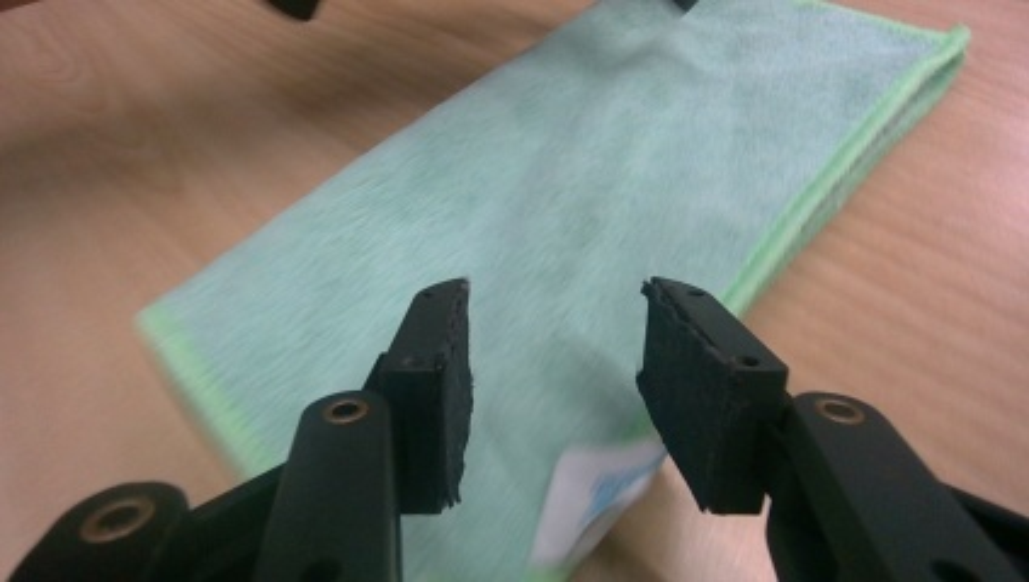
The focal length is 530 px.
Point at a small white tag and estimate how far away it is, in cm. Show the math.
Pixel: (603, 476)
Opposite edges: (531, 553), (627, 446)
Span in the image = √((627 - 531)² + (553 - 446)²) = 144 px
Actual span ≈ 3.1 cm
Depth = focal length × actual span / span in the image = 530 × 3.1 / 144 = 11.4 cm
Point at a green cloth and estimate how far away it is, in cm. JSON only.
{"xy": [663, 146], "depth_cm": 17.6}
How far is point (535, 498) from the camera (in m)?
0.12
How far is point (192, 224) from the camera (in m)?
0.18
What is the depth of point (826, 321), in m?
0.14
